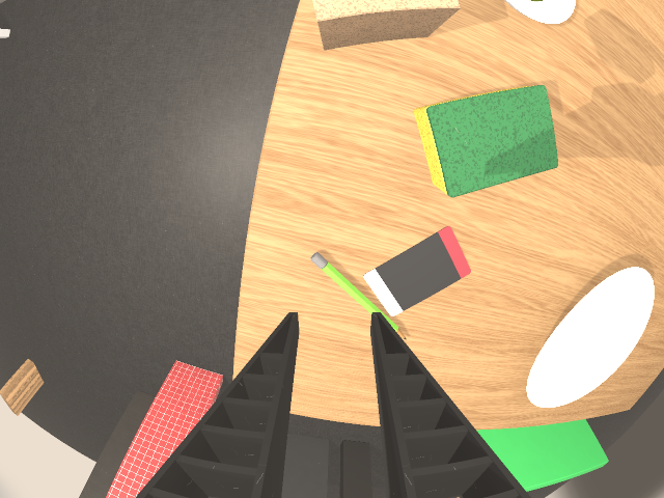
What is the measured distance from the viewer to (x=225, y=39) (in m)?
0.808

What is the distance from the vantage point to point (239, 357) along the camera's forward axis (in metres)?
0.304

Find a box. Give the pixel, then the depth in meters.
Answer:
(379,20), 0.132 meters

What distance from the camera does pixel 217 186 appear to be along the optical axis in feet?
3.360

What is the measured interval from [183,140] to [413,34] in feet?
3.335

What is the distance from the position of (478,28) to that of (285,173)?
0.195 meters

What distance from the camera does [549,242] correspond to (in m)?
0.240

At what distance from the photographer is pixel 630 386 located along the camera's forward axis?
361 millimetres

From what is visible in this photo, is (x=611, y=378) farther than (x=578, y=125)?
Yes

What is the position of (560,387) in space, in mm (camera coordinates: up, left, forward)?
(-202, -334, 318)

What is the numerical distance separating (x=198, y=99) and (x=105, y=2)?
2.342 ft

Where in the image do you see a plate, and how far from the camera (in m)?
(592, 339), 0.290 m

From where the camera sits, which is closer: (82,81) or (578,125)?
(578,125)

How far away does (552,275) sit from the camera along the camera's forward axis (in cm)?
25.5

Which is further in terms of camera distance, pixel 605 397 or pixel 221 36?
pixel 221 36

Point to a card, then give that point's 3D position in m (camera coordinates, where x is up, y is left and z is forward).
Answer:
(418,272), at (-0.020, -0.075, 0.255)

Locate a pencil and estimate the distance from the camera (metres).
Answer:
(350,288), 0.254 metres

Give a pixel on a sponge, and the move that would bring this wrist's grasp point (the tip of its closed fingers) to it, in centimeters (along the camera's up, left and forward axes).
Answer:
(488, 138), offset (9.6, -10.1, 7.2)

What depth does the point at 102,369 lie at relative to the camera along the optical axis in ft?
4.999

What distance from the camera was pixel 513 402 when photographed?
13.37 inches

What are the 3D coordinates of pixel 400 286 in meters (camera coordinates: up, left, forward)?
(-0.034, -0.061, 0.261)

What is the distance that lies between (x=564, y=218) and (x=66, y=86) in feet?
5.481
